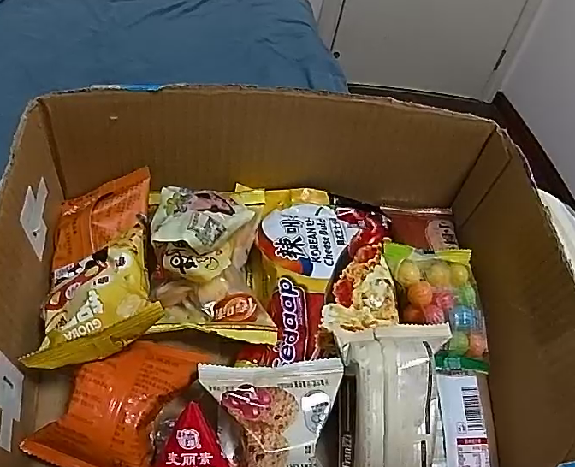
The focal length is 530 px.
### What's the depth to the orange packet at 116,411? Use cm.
It's 26.3 cm away.

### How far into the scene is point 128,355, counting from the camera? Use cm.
Looks like 28.3 cm.

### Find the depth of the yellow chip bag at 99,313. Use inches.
About 10.2 in from the camera.

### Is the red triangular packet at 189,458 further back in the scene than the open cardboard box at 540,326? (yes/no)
no

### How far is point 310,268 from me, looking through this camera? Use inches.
About 13.7 in.

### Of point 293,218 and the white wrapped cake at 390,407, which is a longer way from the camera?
That would be point 293,218.

